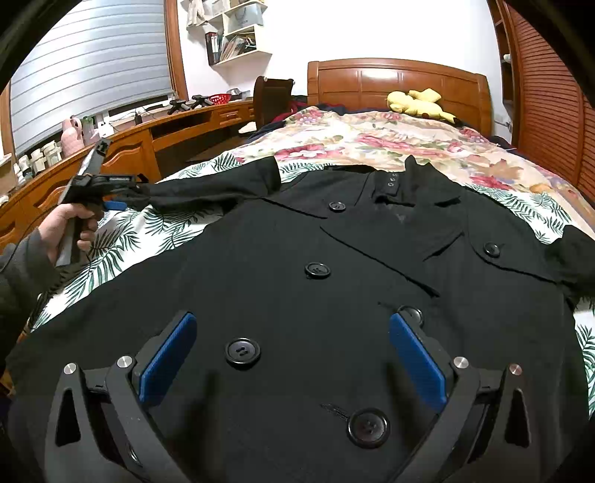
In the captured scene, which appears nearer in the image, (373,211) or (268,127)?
(373,211)

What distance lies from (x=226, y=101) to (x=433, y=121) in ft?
4.768

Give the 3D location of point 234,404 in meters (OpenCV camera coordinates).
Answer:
(-0.031, 0.083, 0.100)

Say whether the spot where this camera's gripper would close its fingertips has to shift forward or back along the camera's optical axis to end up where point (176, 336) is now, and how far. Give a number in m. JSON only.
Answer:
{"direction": "back", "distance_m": 0.044}

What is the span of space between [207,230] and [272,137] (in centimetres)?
79.8

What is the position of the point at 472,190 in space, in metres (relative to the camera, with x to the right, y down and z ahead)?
(0.281, -0.093, 0.265)

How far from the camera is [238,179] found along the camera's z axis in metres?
0.362

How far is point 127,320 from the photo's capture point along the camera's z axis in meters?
0.142

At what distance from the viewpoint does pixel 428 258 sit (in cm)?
19.7

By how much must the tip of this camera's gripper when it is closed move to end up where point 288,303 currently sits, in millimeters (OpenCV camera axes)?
(-4, 2, 35)

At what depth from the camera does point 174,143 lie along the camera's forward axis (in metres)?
1.028

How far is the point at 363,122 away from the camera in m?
1.075

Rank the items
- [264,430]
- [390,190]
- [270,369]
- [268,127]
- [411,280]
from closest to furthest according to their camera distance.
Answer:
[264,430] → [270,369] → [411,280] → [390,190] → [268,127]

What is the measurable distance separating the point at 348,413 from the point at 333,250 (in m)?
0.143

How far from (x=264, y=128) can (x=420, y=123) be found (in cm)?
86.3

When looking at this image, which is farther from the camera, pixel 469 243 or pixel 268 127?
pixel 268 127

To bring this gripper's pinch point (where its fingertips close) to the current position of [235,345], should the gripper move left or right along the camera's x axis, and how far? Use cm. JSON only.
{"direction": "left", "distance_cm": 3.7}

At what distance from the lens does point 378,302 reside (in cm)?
15.7

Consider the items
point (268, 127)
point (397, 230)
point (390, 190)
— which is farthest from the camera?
point (268, 127)

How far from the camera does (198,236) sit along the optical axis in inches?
10.05

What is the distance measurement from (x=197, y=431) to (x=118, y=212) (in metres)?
0.449

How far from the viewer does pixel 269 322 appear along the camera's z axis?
15.1 cm

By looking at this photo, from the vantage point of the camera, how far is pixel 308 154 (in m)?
0.592

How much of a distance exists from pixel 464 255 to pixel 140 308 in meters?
0.307

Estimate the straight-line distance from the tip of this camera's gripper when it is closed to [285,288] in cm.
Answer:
4.8

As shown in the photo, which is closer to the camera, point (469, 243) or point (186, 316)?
point (186, 316)

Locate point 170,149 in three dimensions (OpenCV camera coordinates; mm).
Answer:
(-682, -562, 1061)
